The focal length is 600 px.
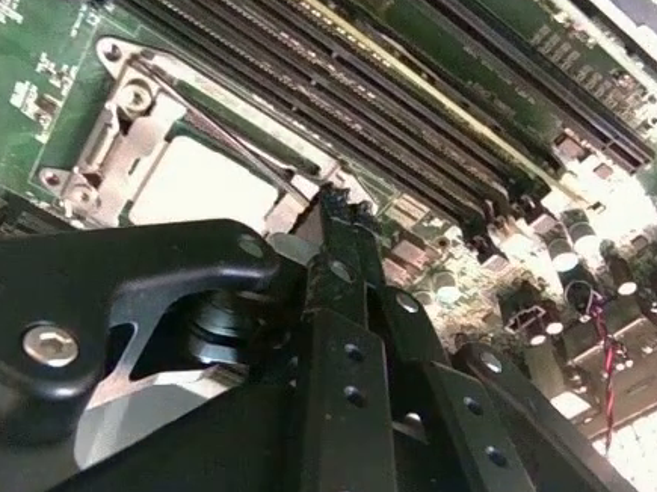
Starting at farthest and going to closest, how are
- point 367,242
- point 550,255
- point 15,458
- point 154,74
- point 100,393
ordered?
point 550,255
point 154,74
point 367,242
point 100,393
point 15,458

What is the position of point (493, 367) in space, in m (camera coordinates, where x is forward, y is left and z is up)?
(0.115, -0.031, -0.023)

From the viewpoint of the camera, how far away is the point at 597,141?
177mm

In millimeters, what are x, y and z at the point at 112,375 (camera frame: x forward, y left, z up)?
(89, 33, -20)

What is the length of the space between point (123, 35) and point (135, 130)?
28 millimetres

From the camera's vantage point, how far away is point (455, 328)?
24.3 centimetres

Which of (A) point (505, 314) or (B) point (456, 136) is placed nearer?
(B) point (456, 136)

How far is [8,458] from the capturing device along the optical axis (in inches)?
2.51

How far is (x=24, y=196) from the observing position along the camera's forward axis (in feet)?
0.696

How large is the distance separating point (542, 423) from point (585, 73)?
11.2cm

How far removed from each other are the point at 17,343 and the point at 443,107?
0.145m

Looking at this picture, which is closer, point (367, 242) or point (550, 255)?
point (367, 242)

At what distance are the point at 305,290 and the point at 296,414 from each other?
37 millimetres

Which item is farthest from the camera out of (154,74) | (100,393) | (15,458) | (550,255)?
(550,255)

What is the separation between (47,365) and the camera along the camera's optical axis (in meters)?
0.066

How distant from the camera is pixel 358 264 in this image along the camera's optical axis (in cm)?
12.8

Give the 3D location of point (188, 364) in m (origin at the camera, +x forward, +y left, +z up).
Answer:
(0.104, 0.025, -0.021)

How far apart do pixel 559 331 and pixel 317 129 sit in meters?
0.128

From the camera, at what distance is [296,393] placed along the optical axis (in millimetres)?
82

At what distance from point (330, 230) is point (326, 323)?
0.046 metres

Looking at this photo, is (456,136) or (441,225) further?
(441,225)

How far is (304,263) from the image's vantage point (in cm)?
12.4

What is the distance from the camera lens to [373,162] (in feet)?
0.633
